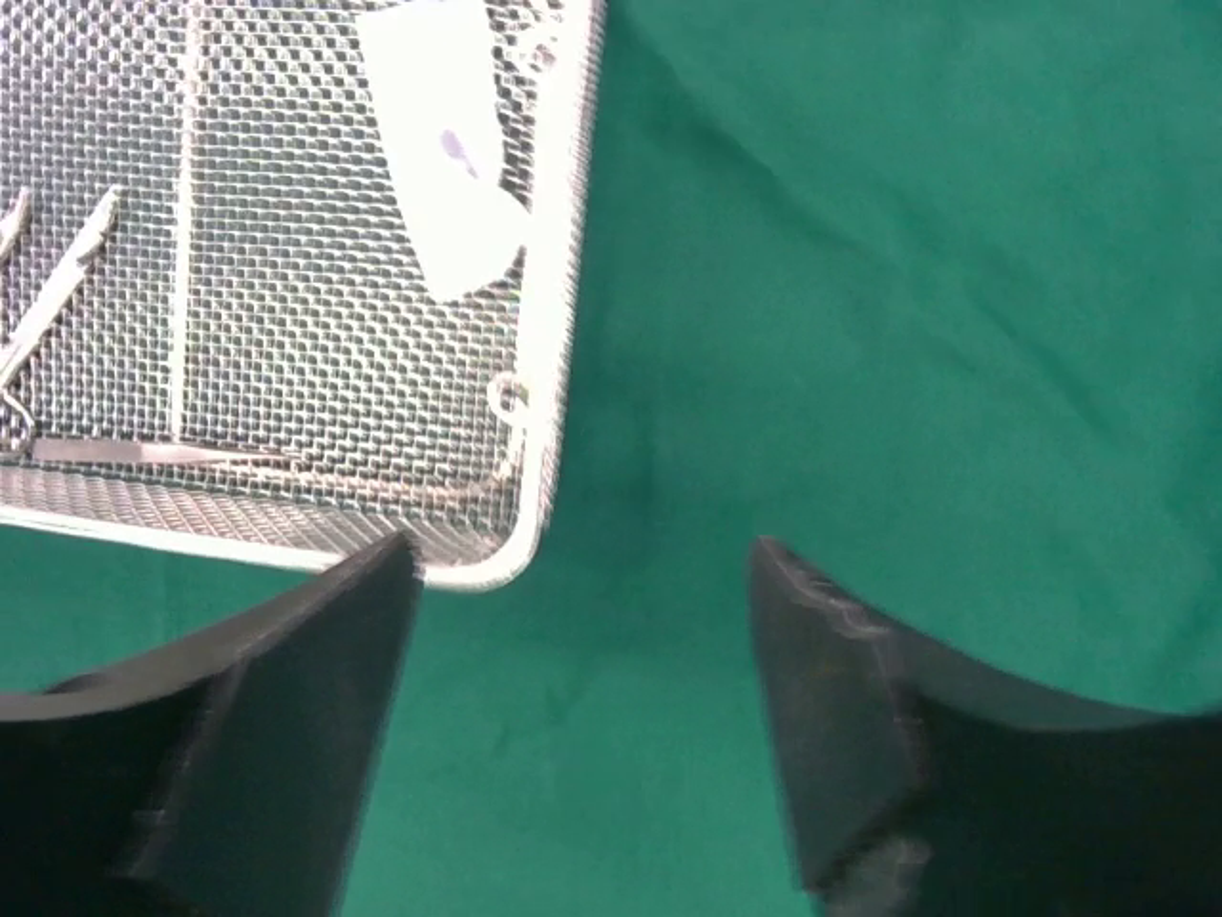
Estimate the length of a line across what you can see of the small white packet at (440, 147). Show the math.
Actual size ~ 4.9 cm
Edges: (387, 159), (501, 135)
Size in pixels = sqrt((501 - 387)**2 + (159 - 135)**2) = 116 px
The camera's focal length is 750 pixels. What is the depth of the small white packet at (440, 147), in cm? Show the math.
Depth = focal length * actual size / size in pixels = 750 * 4.9 / 116 = 31.7 cm
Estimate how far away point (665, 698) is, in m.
0.322
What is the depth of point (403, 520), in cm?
31.8
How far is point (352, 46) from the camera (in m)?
0.305
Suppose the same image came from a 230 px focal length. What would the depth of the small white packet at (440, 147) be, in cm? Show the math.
Depth = focal length * actual size / size in pixels = 230 * 4.9 / 116 = 9.7 cm
